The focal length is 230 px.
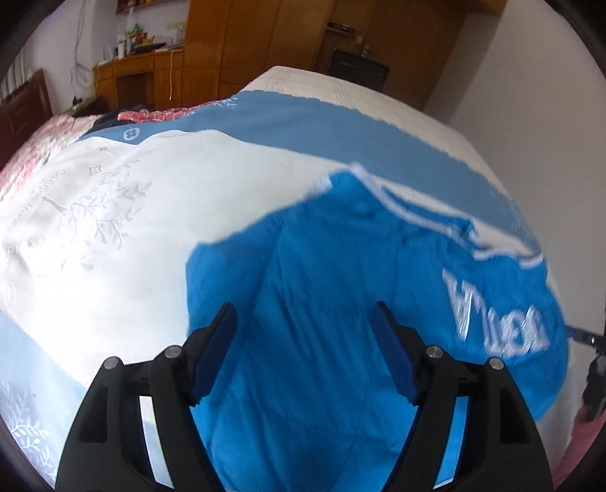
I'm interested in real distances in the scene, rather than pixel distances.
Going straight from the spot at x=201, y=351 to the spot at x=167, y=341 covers 86 millimeters.
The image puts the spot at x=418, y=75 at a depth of 1691 millimeters.
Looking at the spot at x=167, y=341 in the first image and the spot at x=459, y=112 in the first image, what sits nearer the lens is the spot at x=167, y=341 in the first image.
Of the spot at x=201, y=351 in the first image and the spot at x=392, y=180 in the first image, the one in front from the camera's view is the spot at x=201, y=351 in the first image.
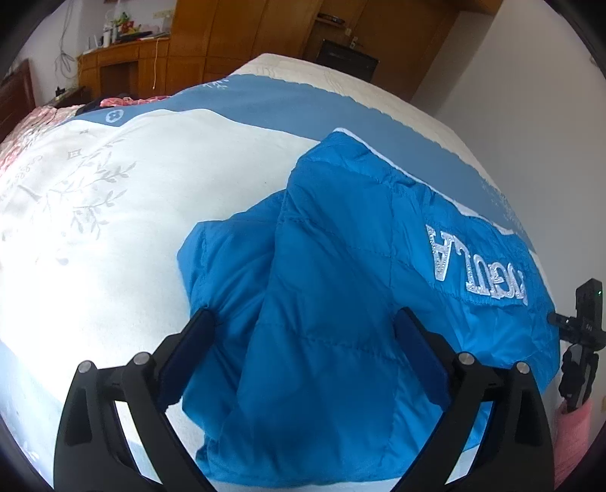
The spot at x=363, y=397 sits 85 millimeters from the camera.
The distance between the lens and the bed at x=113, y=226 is 136 millimeters.
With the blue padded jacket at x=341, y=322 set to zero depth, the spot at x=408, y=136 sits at 329 millimeters.
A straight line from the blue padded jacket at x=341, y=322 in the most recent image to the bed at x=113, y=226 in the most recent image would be 172 millimeters long.
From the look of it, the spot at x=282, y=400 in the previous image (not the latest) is 109 millimeters from the camera.
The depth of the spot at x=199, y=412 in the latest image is 80 millimeters.
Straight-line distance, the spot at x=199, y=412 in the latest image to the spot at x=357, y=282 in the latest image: 103 millimeters.
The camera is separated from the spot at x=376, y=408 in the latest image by 83 millimeters.
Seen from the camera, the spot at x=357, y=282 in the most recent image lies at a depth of 118 millimeters.
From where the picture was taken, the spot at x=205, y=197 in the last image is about 176 millimeters away.
